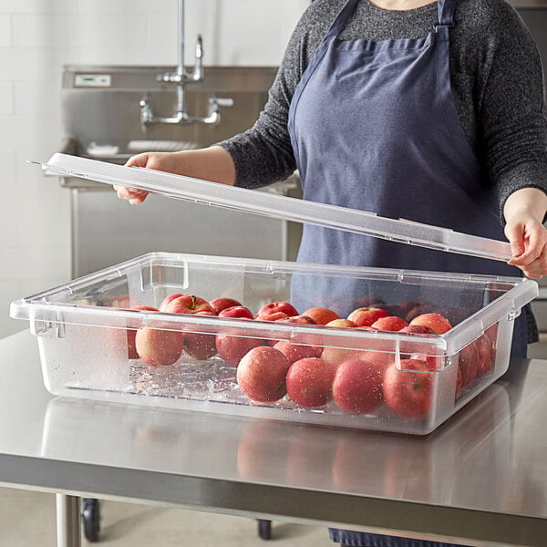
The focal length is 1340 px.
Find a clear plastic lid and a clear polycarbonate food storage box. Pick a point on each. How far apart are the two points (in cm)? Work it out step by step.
Clear plastic lid: pixel (278, 208), depth ≈ 175.4 cm
Clear polycarbonate food storage box: pixel (281, 346), depth ≈ 169.1 cm
Offset in the image plane ≈ 17.8 cm
Depth offset = 175.4 − 169.1 = 6.3 cm
Total distance = √(offset in the image plane² + depth offset²) = √(17.8² + 6.3²) = 18.9 cm
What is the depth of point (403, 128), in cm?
234.6
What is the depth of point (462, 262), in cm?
238.3
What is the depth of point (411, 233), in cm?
177.3
